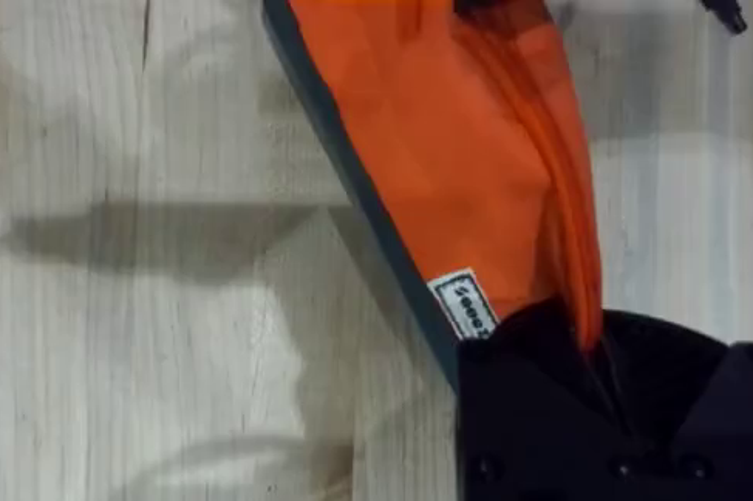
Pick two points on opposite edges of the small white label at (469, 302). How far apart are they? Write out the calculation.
Real size: about 1.6 cm
Endpoints: (445, 315), (484, 295)
Size in the image = sqrt((484 - 445)^2 + (315 - 295)^2) = 44 px
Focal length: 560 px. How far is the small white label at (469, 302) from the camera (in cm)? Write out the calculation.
Distance = focal length * real size / size in the image = 560 * 1.6 / 44 = 20.4 cm
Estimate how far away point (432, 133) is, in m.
0.197
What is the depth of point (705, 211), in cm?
31.6
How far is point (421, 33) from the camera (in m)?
0.189
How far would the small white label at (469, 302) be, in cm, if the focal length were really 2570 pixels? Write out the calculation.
Distance = focal length * real size / size in the image = 2570 * 1.6 / 44 = 93.5 cm
